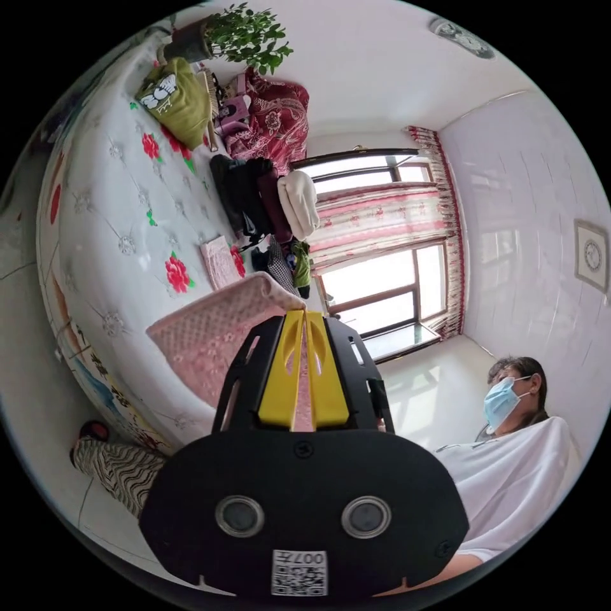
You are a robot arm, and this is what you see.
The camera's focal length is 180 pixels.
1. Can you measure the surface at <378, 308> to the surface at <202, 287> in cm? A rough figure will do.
263
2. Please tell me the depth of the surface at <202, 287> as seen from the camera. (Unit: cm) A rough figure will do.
41
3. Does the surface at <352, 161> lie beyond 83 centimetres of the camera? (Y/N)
Y.
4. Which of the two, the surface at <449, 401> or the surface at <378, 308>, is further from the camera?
surface at <378, 308>
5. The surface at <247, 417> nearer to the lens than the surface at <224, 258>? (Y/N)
Y.
